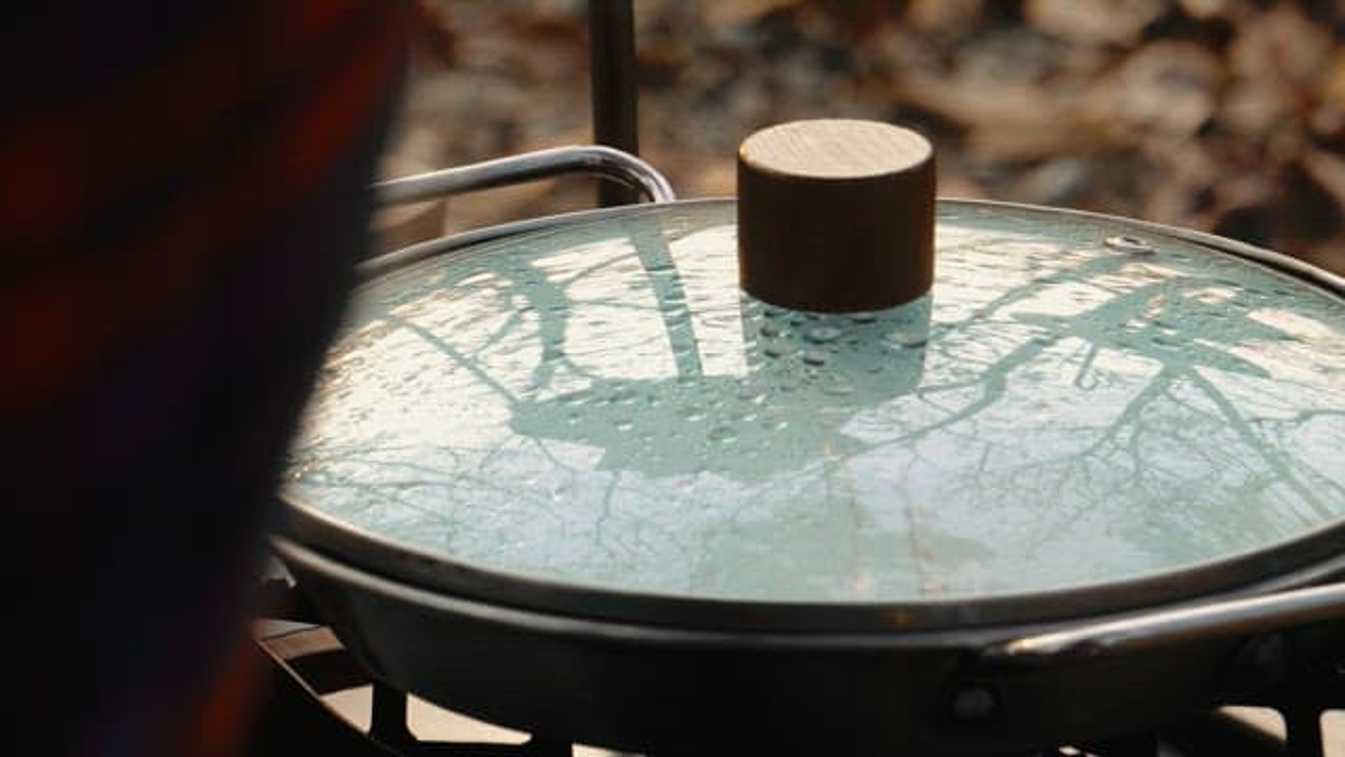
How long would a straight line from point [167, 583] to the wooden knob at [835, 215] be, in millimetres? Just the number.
358
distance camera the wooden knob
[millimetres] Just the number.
638
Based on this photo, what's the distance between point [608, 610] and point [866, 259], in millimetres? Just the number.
140
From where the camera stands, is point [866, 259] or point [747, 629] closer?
point [747, 629]
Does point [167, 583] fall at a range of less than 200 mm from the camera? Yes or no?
No.
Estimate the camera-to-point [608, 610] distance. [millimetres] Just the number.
530
